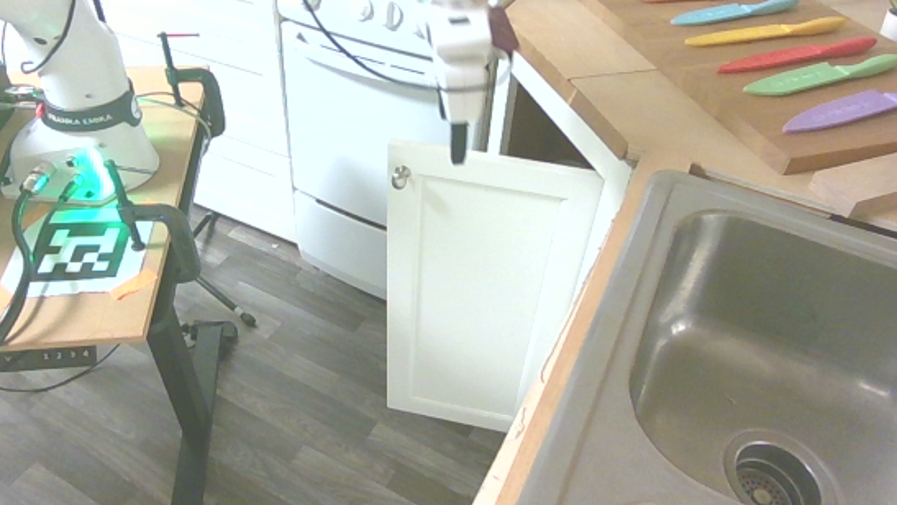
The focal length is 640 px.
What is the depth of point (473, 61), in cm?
69.8
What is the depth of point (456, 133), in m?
0.80
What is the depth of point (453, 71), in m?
0.70
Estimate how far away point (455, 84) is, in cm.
70.2
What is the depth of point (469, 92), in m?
0.71
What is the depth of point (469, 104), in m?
0.72
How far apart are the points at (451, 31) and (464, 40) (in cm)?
1.8
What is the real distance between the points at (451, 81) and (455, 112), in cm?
3.9
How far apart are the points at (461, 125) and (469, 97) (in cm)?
8.0
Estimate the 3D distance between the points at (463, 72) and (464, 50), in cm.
2.6
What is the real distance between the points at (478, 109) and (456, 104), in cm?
2.6
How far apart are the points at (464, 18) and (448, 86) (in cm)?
7.4
